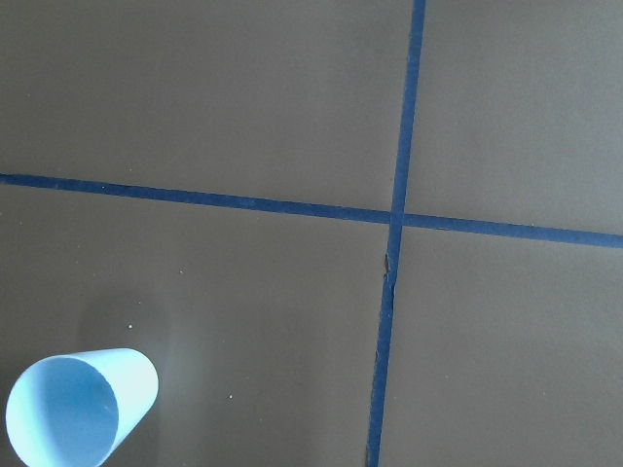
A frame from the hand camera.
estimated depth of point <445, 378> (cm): 34.9
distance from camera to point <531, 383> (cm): 34.4
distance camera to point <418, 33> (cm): 36.7
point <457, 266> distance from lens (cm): 35.4
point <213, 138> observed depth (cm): 37.4
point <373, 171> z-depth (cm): 36.3
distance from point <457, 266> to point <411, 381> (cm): 9.7
